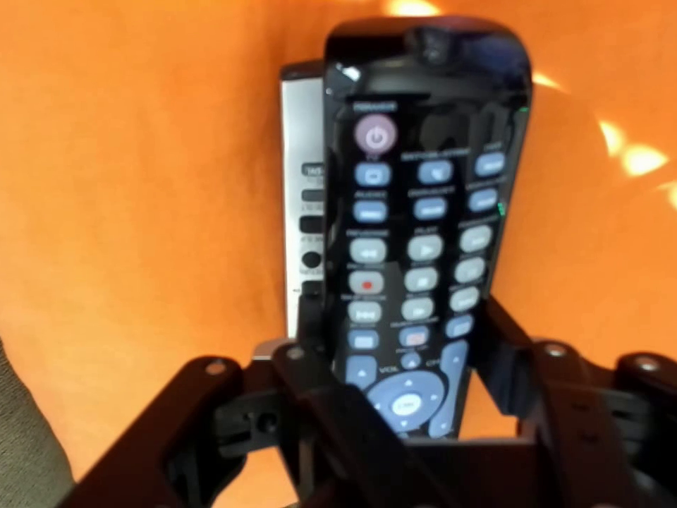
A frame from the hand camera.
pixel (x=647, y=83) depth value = 18.0 cm.
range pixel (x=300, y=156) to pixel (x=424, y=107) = 4.5 cm.
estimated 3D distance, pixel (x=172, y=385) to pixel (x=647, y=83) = 17.7 cm.
